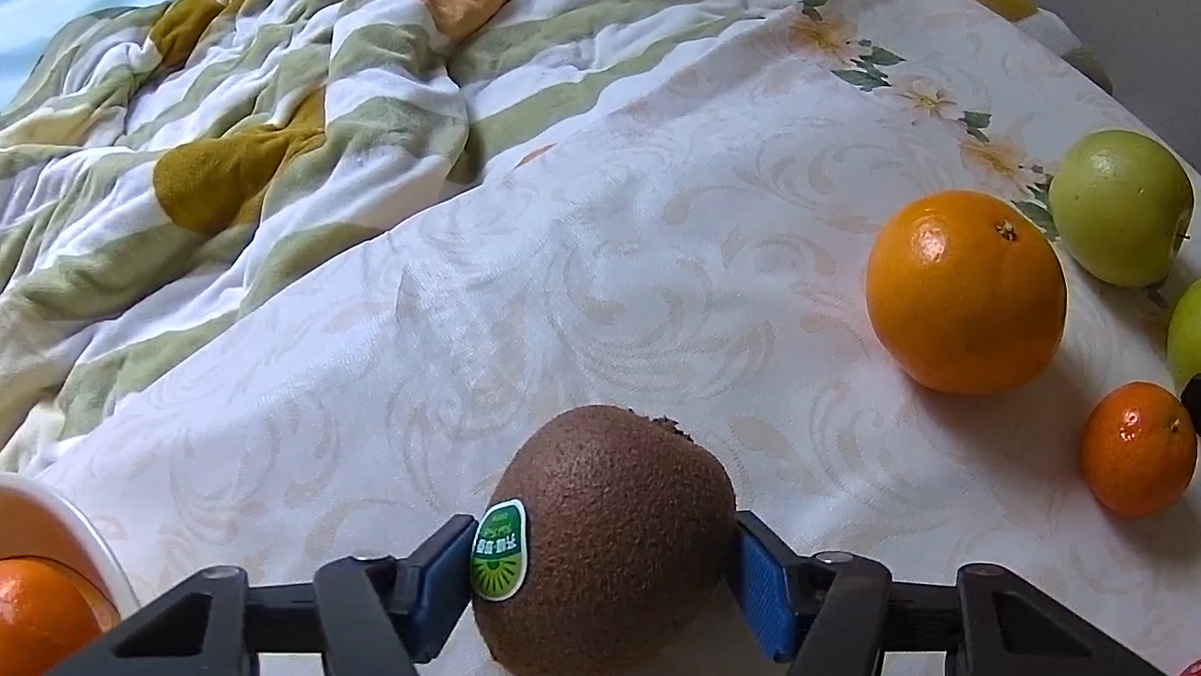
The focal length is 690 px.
1. Before I go further, how long is the green sticker? Tell me briefly.
Looks like 2 centimeters.
2. Taking depth into account, what's the distance between the white patterned cloth near (603, 246) and the green sticker near (500, 550)? Tell me briefly.
Somewhere around 11 centimeters.
3. whats closer to the camera the green sticker or the white patterned cloth
Answer in a sentence.
That would be the green sticker.
4. Quick one: depth of the brown kiwi? Tell me briefly.
Estimated at 13 centimeters.
5. Planning a pinch grasp on the brown kiwi: how wide is it? Tell me briefly.
Maybe 5 centimeters.
